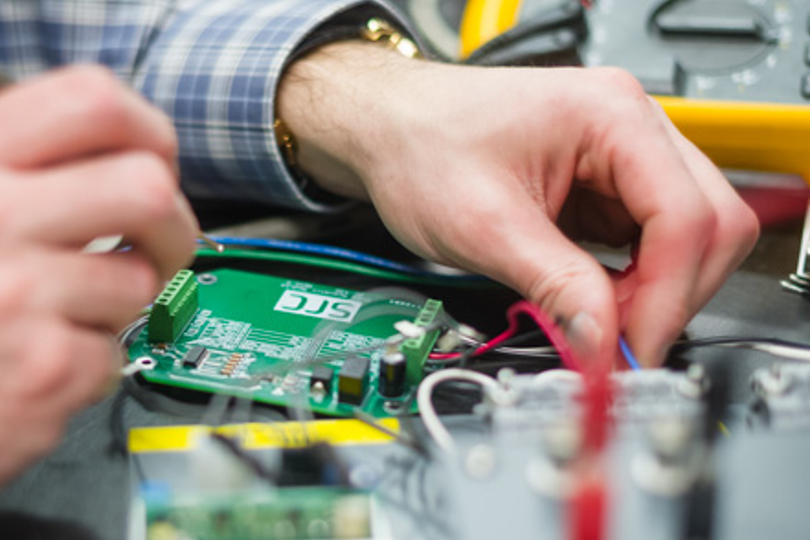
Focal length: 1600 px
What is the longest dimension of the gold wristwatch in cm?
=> 6.6
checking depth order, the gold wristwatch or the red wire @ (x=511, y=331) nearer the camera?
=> red wire
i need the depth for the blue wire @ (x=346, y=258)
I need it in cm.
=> 56.6
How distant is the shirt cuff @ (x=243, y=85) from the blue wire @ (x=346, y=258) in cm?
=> 9.0
